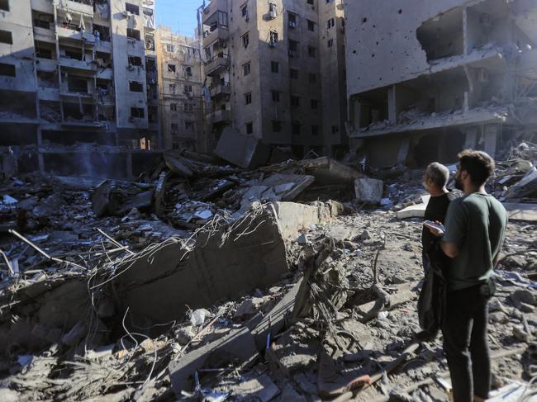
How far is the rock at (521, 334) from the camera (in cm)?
260.0
